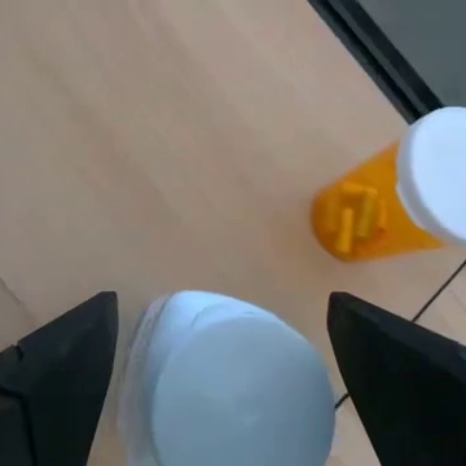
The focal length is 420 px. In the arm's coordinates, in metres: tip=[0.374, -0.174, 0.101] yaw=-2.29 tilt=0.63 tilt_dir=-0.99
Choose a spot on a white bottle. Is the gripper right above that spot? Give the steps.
White bottle: at (224, 376)
Going straight down, the gripper lands at: (229, 305)
Error right in the picture ≈ -0.007 m
Error up in the picture ≈ -0.015 m
Picture right, in the arm's axes = (cos(yaw), sin(yaw)) = (cos(-2.29), sin(-2.29)) = (-0.659, -0.752)
Picture up, in the arm's axes = (-sin(yaw), cos(yaw)) = (0.752, -0.659)
Move = error right · picture right + error up · picture up = -0.007 · (-0.659, -0.752) + (-0.015) · (0.752, -0.659) = (-0.007, 0.015) m
New position = tip + move = (0.374, -0.174) + (-0.007, 0.015) = (0.367, -0.159) m
Length of the move = √((-0.007)² + 0.015²) = 0.017 m
Lined up (within 0.02 m)? 0.017 < 0.02, so yes
